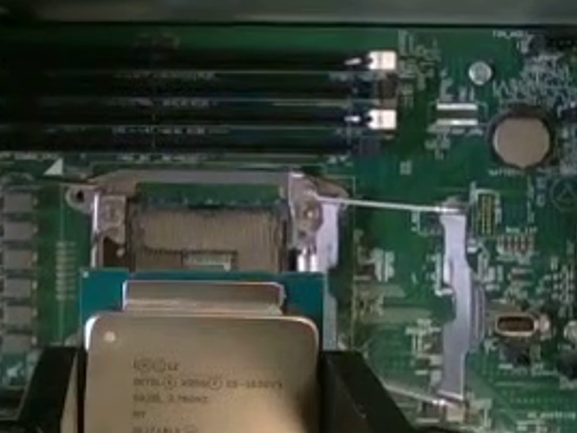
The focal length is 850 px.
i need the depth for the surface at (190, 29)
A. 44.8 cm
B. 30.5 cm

B.

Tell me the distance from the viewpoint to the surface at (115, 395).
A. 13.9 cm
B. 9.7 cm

A.

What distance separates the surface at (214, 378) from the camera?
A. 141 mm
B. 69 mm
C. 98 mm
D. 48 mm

A.

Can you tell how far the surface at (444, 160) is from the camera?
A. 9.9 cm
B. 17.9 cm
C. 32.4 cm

C.

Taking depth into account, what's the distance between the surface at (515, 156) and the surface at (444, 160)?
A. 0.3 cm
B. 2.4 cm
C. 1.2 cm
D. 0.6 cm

B.

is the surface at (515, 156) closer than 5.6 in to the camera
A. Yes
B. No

B.

